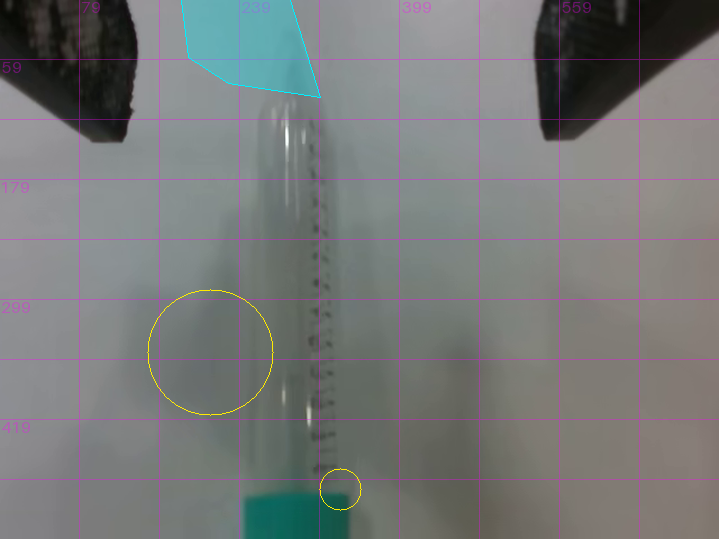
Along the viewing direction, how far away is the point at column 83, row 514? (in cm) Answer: about 14.9 centimetres
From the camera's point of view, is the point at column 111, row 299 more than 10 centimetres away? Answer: yes
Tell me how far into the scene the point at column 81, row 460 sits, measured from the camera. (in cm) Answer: about 15.2 centimetres
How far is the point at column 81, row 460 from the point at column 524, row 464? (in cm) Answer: about 9.8 centimetres
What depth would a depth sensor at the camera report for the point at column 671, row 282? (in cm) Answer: about 16.7 centimetres
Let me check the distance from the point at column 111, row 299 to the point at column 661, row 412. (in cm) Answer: about 13.0 centimetres
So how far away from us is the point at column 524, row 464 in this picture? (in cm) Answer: about 15.3 centimetres
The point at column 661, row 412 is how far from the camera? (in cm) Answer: about 15.7 centimetres
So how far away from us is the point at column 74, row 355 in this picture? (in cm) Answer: about 15.9 centimetres
